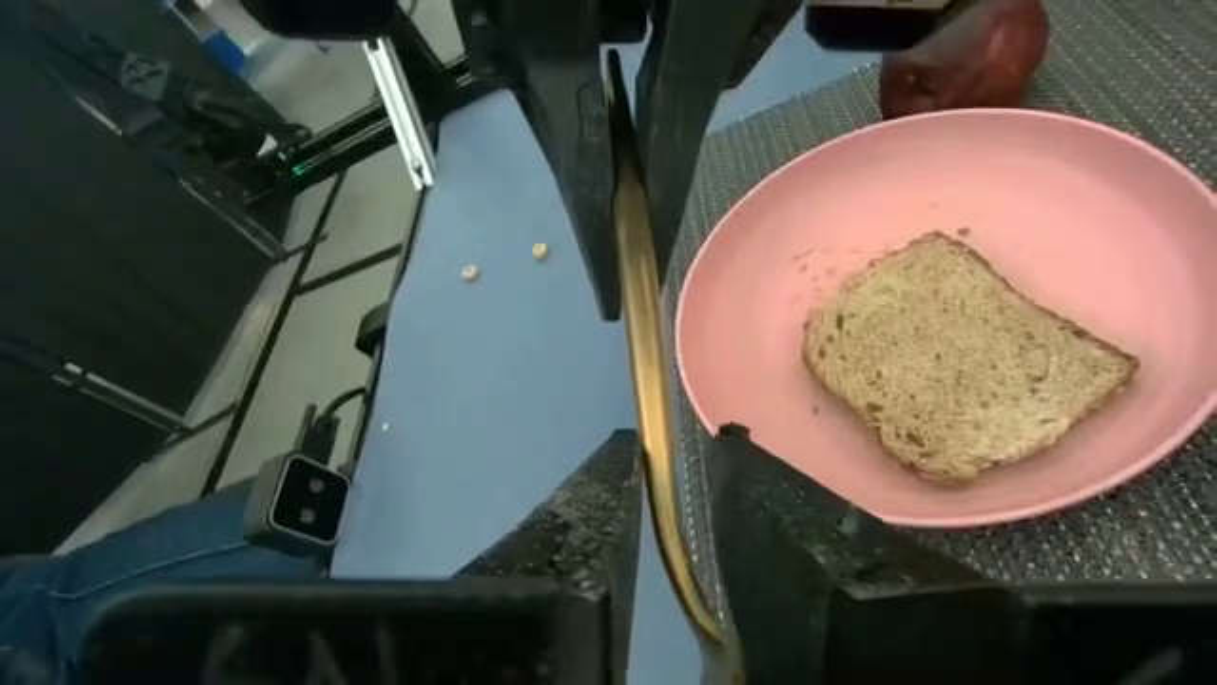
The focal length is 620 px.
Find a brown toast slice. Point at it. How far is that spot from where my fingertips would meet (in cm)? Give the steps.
Where the fingertips would meet: at (670, 450), depth ≈ 10.9 cm
Brown toast slice: at (961, 358), depth ≈ 22.9 cm
Ahead = object depth - fingertip depth = 22.9 - 10.9 = 12.0 cm
Right of the fingertips ≈ 12.1 cm
Down from the fingertips ≈ -1.4 cm
Straight-line distance = sqrt(ahead^2 + right^2 + down^2) = sqrt(12.0^2 + 12.1^2 + (-1.4)^2) = 17.1 cm
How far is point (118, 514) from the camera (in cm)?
202.8
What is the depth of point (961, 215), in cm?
27.2
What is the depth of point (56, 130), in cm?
191.6
